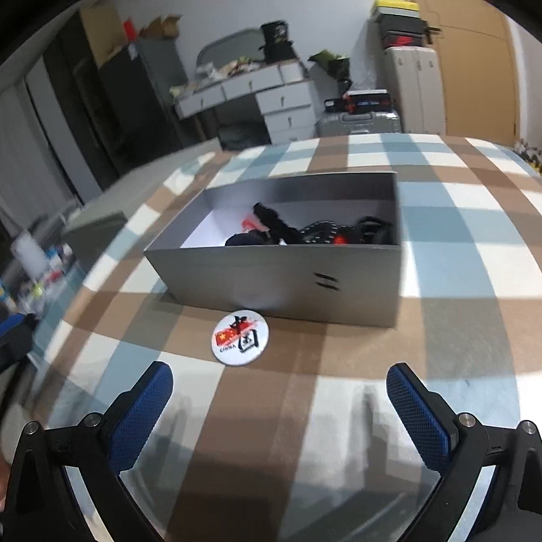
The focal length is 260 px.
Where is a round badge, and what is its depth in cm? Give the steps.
Pixel: (240, 335)
Edge pixels: (214, 353), (266, 322)
Size in pixels = sqrt((266 - 214)**2 + (353 - 322)**2) = 61 px
Physical size ~ 4.3 cm
Distance from the camera = focal length * physical size / size in pixels = 260 * 4.3 / 61 = 18.3 cm
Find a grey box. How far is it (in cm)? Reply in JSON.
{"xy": [319, 283], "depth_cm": 14.5}
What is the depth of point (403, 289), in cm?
17.2
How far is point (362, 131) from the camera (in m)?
1.15
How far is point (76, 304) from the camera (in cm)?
28.2
